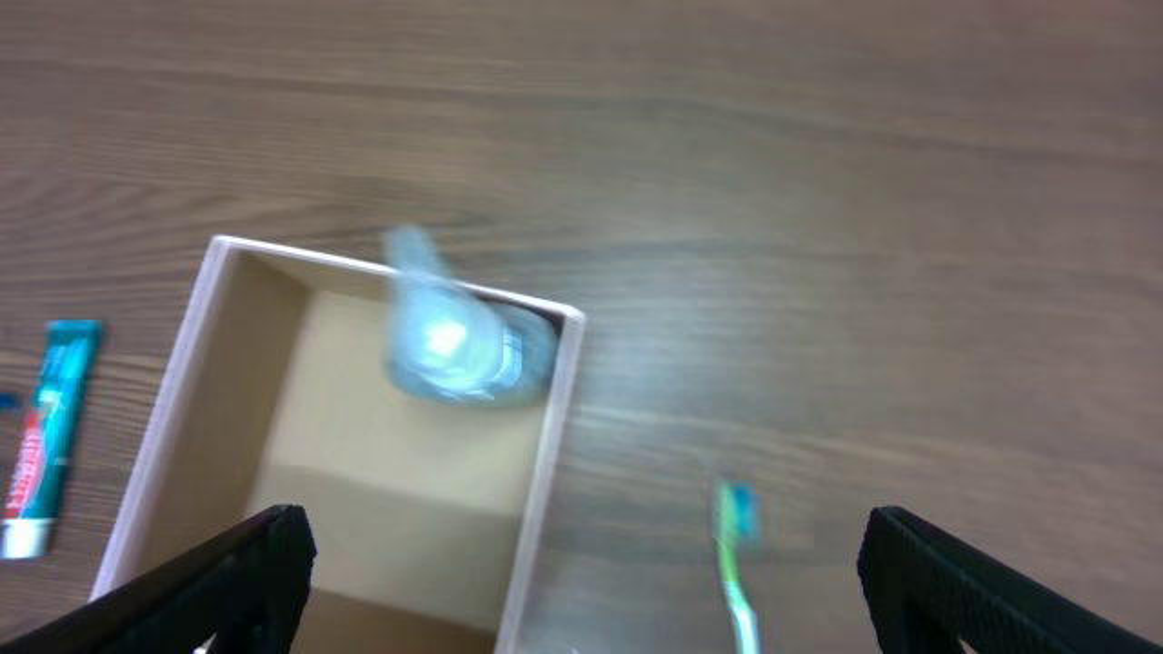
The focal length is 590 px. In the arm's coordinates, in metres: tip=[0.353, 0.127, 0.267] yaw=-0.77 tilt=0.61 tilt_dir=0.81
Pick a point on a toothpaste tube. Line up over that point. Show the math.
Toothpaste tube: at (75, 335)
Spot straight below the gripper: (579, 459)
Gap right in the picture ≈ -0.330 m
Gap up in the picture ≈ 0.076 m
Picture right, in the arm's axes = (cos(yaw), sin(yaw)) = (cos(-0.77), sin(-0.77)) = (0.718, -0.696)
Picture up, in the arm's axes = (-sin(yaw), cos(yaw)) = (0.696, 0.718)
Move = gap right · picture right + gap up · picture up = -0.330 · (0.718, -0.696) + 0.076 · (0.696, 0.718) = (-0.184, 0.284) m
Goal = tip + move = (0.353, 0.127) + (-0.184, 0.284) = (0.169, 0.411) m
Length of the move = √((-0.184)² + 0.284²) = 0.338 m
Lined up before the move (within 0.02 m)? 0.338 ≥ 0.02, so no
